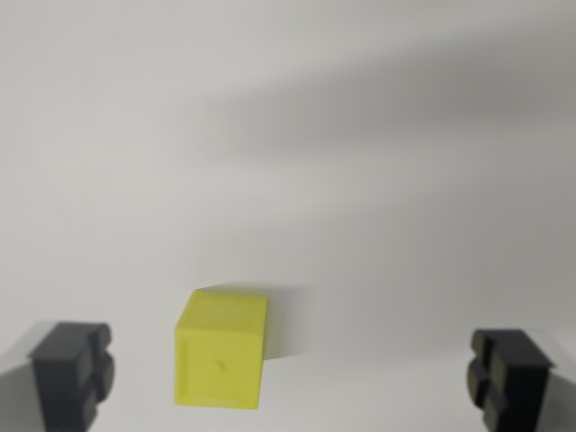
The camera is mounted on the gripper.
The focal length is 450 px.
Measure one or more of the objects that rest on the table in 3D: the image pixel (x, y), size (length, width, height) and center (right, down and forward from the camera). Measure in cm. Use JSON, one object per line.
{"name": "yellow cube", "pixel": [220, 337], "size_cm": [5.4, 5.2, 5.5], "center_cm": [-4.2, 8.6, 30.6]}

